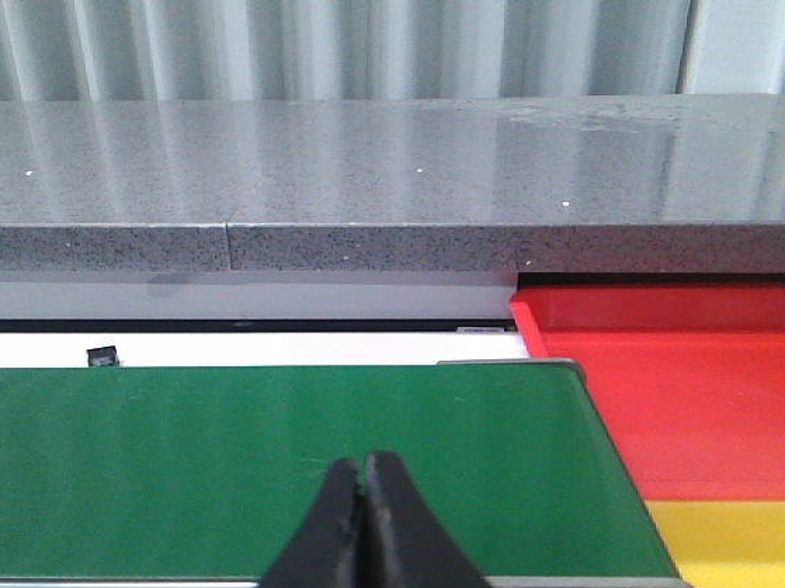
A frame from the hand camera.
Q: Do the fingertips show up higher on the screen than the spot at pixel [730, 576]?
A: yes
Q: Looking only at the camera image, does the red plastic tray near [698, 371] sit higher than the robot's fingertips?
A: yes
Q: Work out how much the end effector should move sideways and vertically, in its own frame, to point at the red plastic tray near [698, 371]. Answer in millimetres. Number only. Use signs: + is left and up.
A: [-233, -134]
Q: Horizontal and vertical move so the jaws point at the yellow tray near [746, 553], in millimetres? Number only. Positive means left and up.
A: [-180, -149]
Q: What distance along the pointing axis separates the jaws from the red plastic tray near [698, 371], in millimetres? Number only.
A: 350
